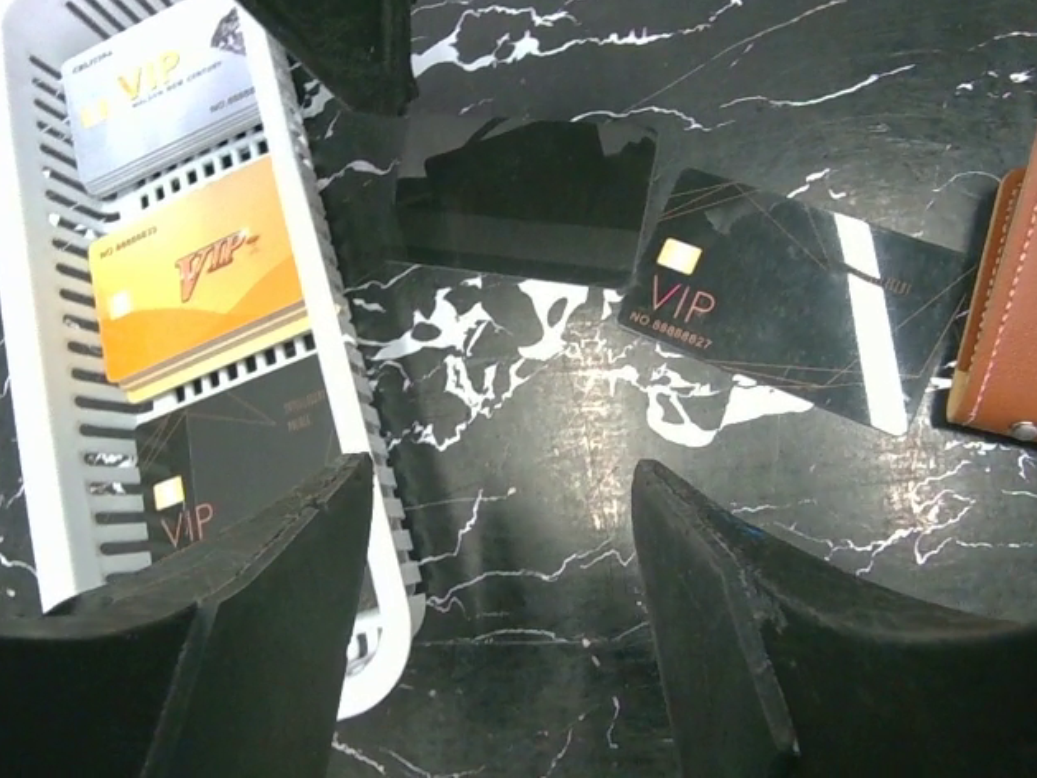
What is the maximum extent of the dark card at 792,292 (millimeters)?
84mm
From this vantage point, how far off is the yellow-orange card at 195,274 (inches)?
9.3in
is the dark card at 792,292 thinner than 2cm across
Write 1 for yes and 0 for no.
0
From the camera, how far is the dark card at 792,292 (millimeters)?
203mm
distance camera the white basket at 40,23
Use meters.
0.260m
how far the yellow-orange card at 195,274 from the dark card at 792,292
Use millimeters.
188mm
